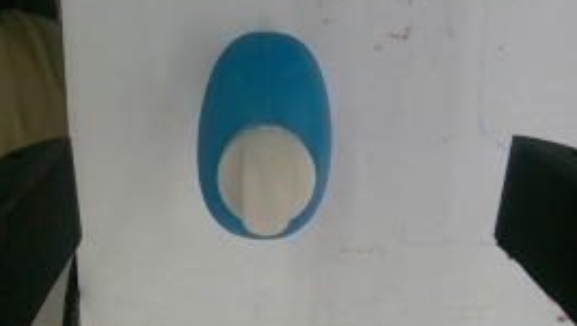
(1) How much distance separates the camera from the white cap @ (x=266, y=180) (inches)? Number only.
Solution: 5.9
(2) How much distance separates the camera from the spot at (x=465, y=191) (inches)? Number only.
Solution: 14.6
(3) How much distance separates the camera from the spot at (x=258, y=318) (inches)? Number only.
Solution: 15.0
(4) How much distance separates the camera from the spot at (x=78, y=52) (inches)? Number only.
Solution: 12.6
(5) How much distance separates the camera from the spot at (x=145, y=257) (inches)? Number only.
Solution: 14.2
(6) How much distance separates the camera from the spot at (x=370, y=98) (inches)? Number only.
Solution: 13.7
